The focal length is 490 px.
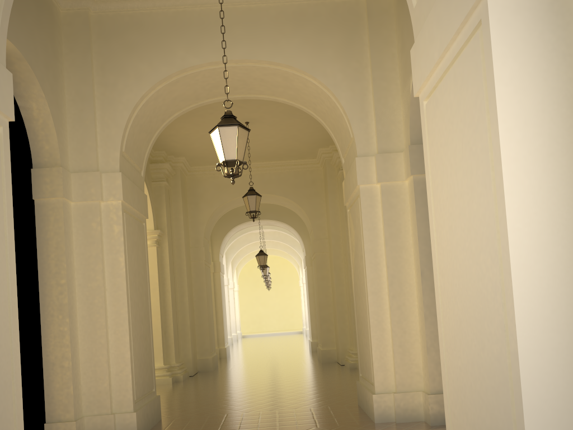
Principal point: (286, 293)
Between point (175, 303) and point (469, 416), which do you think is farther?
point (175, 303)

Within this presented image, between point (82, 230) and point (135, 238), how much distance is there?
919 millimetres

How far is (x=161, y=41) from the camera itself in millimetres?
7462

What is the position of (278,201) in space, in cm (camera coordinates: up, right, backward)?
(315, -28, -1689)

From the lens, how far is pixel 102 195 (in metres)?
7.26

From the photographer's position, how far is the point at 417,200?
7.04m

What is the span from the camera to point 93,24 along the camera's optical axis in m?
7.45

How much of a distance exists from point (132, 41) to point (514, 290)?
23.0 ft

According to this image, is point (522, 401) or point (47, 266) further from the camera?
point (47, 266)

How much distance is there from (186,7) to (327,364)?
10.6 metres

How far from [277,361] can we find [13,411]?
13578 millimetres

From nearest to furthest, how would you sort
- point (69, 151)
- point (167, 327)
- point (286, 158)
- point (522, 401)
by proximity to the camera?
point (522, 401), point (69, 151), point (167, 327), point (286, 158)

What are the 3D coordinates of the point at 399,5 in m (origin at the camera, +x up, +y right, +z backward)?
(4.19, 1.65, -7.15)

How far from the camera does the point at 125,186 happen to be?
24.6 feet

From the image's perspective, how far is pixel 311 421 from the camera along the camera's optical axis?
768 centimetres

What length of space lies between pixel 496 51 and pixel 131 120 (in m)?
6.05

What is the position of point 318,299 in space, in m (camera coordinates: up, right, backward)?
(-0.22, 1.03, -16.03)

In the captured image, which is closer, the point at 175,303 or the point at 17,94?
the point at 17,94

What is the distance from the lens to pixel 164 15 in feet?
24.5

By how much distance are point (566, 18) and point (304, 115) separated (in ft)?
32.1

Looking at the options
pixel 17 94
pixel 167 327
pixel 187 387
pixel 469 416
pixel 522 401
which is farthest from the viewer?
pixel 167 327

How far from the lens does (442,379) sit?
167 inches

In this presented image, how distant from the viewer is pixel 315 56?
7.51 metres
